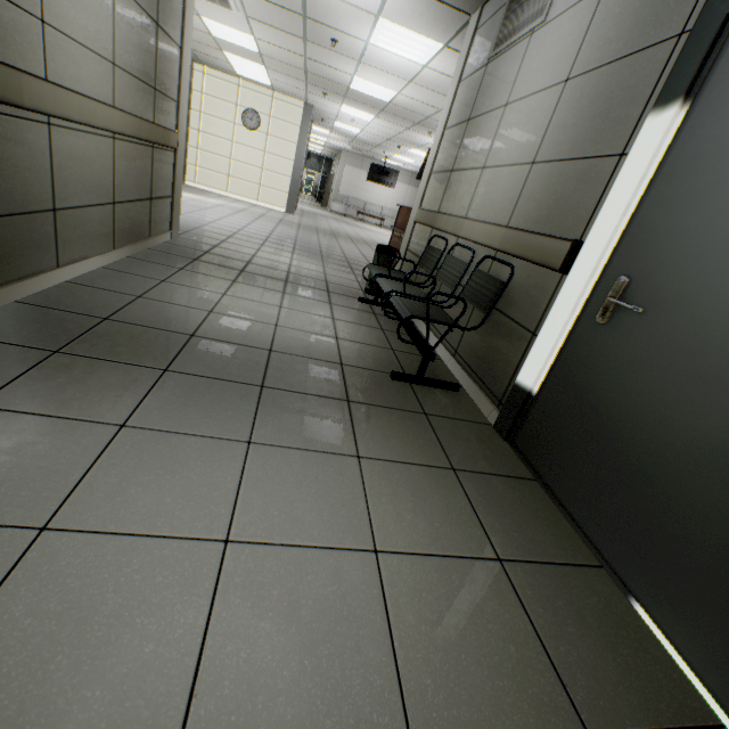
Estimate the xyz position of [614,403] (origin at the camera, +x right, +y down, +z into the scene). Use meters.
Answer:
(1.09, 0.17, 1.59)

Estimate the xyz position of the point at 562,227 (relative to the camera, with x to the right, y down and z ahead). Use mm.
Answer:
(1160, -805, 2139)

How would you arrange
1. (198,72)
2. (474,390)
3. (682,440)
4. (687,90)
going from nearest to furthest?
(682,440) < (687,90) < (474,390) < (198,72)

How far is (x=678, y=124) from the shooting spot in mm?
1561

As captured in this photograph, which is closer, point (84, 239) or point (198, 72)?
point (84, 239)

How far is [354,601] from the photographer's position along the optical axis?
1.10 metres

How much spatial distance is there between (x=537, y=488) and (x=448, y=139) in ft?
13.3

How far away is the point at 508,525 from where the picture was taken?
158 cm

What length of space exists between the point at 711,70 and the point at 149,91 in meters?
4.05

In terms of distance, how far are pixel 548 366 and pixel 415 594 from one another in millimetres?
1416

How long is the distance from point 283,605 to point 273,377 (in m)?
1.33

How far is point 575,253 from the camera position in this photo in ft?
6.41

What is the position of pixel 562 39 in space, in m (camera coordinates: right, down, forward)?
(1.35, -2.22, 2.49)

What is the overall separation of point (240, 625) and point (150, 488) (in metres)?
0.57

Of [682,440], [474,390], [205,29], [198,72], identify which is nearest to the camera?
[682,440]

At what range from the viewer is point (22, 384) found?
154 cm

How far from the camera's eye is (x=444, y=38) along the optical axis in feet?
16.1

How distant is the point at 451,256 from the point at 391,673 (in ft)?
10.4

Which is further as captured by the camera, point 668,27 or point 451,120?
point 451,120

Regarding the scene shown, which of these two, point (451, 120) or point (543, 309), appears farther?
point (451, 120)

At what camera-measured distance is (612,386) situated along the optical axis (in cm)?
162

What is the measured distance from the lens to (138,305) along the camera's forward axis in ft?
8.37

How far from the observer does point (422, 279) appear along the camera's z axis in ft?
13.9
